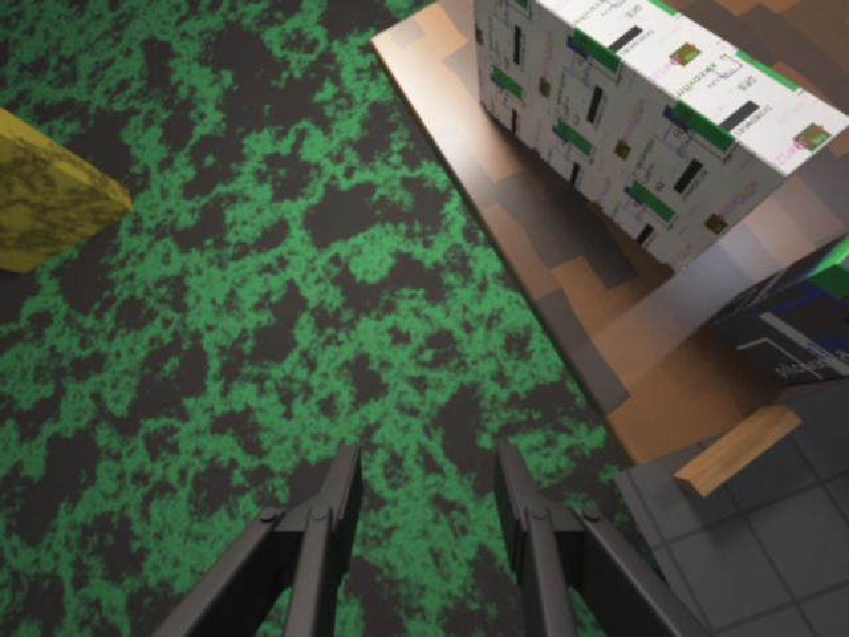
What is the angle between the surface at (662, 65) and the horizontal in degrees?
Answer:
0
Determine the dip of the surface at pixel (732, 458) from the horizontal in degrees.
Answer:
1
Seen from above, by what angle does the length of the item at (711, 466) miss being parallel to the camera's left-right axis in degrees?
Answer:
36
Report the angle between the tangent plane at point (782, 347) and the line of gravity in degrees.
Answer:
0
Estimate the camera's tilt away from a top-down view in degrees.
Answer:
19
